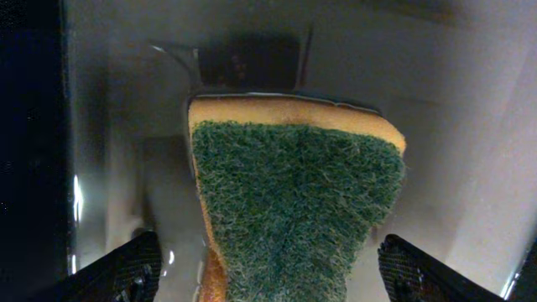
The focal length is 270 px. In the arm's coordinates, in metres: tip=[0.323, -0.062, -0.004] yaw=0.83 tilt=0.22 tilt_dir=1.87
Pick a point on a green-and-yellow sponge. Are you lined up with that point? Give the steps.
Green-and-yellow sponge: pixel (294, 210)
Spot straight below the gripper: (267, 247)
Error right in the image ~ 0.007 m
Error up in the image ~ 0.020 m
Image right, in the arm's axes = (cos(yaw), sin(yaw)) = (cos(0.83), sin(0.83)) = (0.675, 0.738)
Image up, in the arm's axes = (-sin(yaw), cos(yaw)) = (-0.738, 0.675)
Move = error right * image right + error up * image up = 0.007 * (0.675, 0.738) + 0.020 * (-0.738, 0.675) = (-0.010, 0.019) m
Target = tip + move = (0.323, -0.062) + (-0.010, 0.019) = (0.313, -0.043) m
Distance to move = sqrt((-0.010)**2 + 0.019**2) = 0.021 m
Lined up (within 0.02 m)? 0.021 >= 0.02, so no
